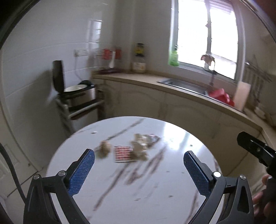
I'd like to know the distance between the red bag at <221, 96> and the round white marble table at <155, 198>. My estimate is 93.4 centimeters.
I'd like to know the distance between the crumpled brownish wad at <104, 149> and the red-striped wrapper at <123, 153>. My estimate is 6.2 centimeters.
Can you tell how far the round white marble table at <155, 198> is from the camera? 22.3 centimeters.
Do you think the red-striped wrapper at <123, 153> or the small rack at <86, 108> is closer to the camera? The red-striped wrapper is nearer the lens.
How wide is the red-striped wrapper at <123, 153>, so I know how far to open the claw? My estimate is 5.1 centimeters.
